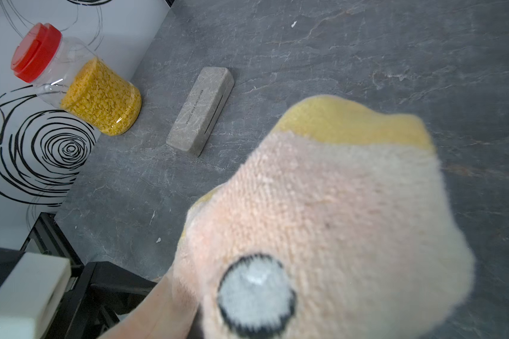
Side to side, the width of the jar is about 12.8 centimeters.
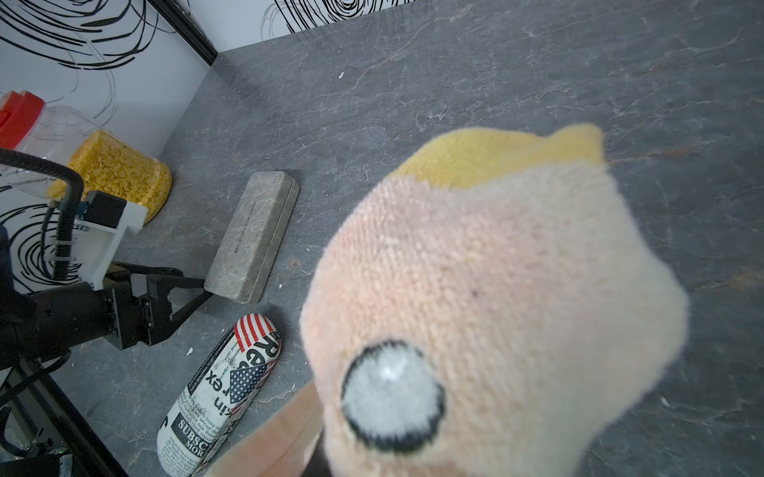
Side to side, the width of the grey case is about 7.3 centimeters.
